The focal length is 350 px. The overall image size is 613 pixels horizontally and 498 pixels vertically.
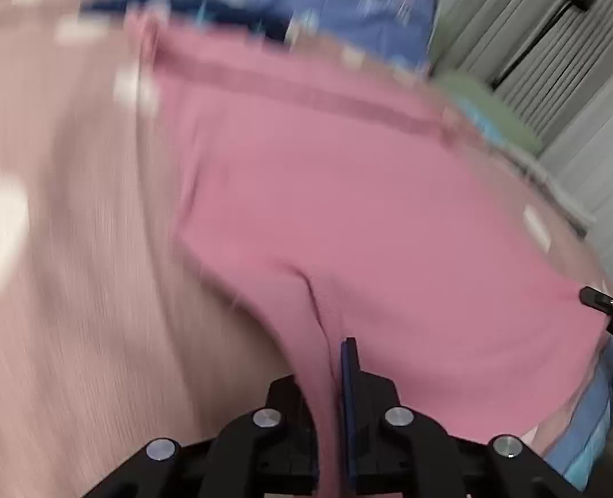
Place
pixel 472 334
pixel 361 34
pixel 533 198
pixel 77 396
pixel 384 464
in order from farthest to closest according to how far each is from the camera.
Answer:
pixel 361 34 > pixel 533 198 > pixel 472 334 > pixel 77 396 > pixel 384 464

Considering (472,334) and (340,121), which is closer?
(472,334)

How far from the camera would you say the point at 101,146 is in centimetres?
18.6

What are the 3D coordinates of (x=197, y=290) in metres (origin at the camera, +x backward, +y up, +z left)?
(-0.154, -0.019, 0.050)

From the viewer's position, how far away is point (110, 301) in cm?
13.1

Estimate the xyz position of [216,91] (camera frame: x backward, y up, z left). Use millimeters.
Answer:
(-293, 144, 85)

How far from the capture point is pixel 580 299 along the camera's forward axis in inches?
11.23

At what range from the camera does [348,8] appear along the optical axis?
1048 millimetres

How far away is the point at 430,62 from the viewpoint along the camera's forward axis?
4.524 ft

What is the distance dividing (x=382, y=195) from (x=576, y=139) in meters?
1.282

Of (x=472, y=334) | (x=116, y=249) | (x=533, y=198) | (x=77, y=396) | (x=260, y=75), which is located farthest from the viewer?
(x=533, y=198)

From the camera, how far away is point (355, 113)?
1.213 ft

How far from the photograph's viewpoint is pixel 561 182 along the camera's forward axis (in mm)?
1079

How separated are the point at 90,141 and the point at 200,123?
8.7cm

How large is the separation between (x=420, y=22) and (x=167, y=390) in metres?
1.541

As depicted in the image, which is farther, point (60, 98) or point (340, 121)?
point (340, 121)

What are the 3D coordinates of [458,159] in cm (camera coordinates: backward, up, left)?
(-43.2, 12.3, -20.2)

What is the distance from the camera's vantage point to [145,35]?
0.313 metres

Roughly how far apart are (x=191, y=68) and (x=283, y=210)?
0.688 ft

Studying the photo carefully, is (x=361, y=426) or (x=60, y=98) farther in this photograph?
(x=60, y=98)

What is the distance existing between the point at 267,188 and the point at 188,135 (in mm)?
75

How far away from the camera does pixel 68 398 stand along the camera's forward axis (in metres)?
0.096

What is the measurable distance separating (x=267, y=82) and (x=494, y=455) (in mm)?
354
